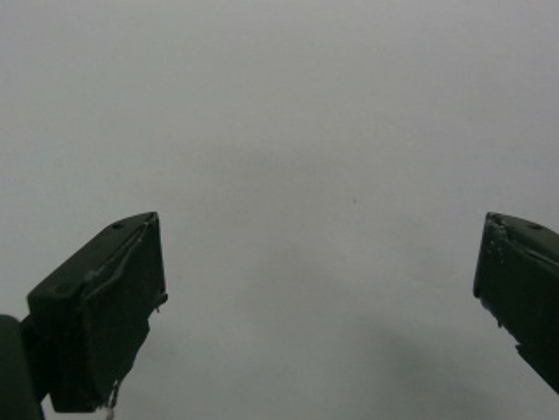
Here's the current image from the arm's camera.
Query: i need the depth for point (x=315, y=84)
Report lengths in cm. Number only.
Result: 19.8
Query: i need the depth for point (x=240, y=21)
Report lengths in cm. Number only.
Result: 23.1
Query: i need the depth for point (x=151, y=123)
Report lengths in cm. Number only.
Result: 18.5
Query: i need the depth for point (x=409, y=216)
Report lengths in cm. Number only.
Result: 15.4
